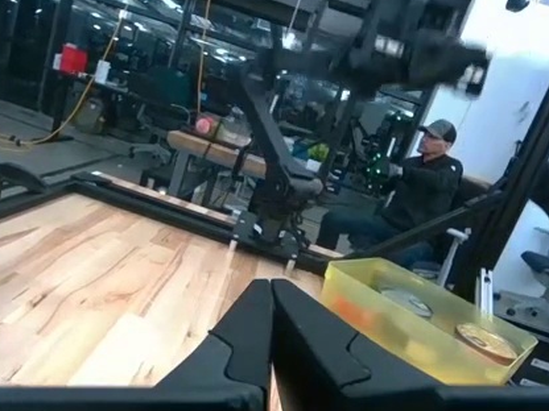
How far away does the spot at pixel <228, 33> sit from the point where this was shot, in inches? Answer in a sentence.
In this image, the depth of the spot at pixel <228, 33> is roughly 181.7 inches.

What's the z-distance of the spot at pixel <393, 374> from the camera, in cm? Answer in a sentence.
The spot at pixel <393, 374> sits 6.1 centimeters from the camera.

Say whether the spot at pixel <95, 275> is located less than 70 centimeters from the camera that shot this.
yep

